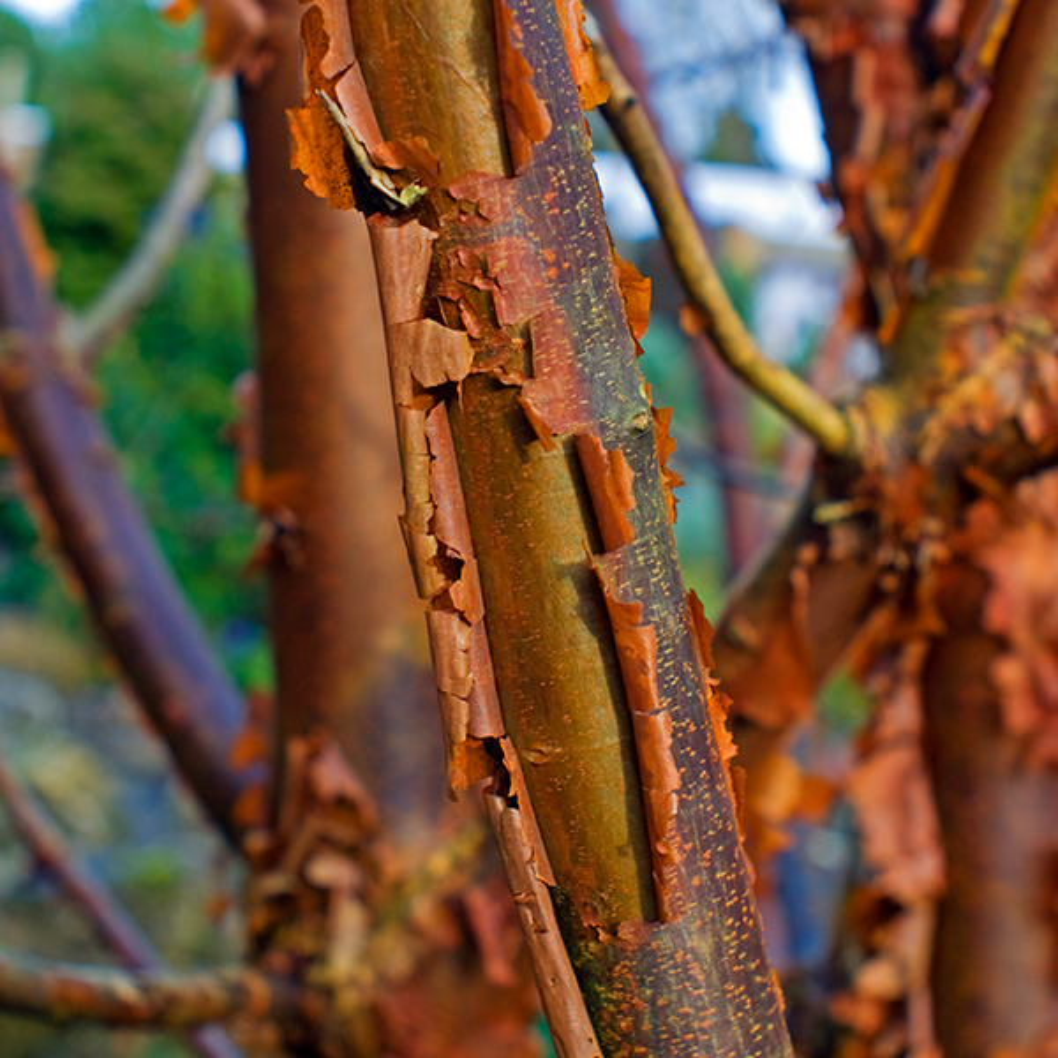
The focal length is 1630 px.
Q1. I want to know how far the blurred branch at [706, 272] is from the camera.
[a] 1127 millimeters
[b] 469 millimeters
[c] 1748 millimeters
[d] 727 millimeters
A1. d

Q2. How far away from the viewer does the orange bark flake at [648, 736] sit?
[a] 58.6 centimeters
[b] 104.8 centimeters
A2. a

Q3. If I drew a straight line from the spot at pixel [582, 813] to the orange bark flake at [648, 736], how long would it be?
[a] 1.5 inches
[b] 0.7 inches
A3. a

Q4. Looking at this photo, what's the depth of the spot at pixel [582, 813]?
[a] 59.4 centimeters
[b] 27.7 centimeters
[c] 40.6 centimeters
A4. a

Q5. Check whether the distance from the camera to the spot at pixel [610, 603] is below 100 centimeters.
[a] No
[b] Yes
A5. b

